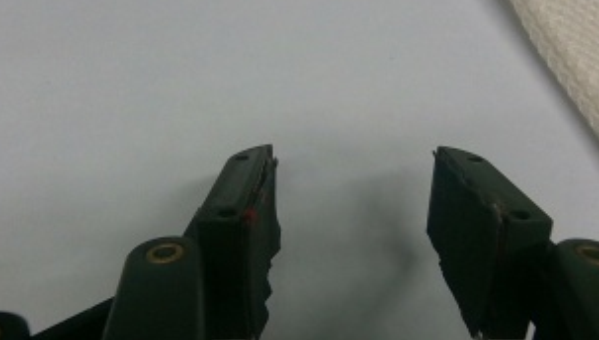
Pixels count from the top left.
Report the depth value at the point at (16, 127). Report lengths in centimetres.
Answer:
13.0
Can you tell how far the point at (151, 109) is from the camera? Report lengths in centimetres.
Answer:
13.4
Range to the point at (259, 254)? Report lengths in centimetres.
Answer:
7.9
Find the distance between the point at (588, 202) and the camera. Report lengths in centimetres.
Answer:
12.3
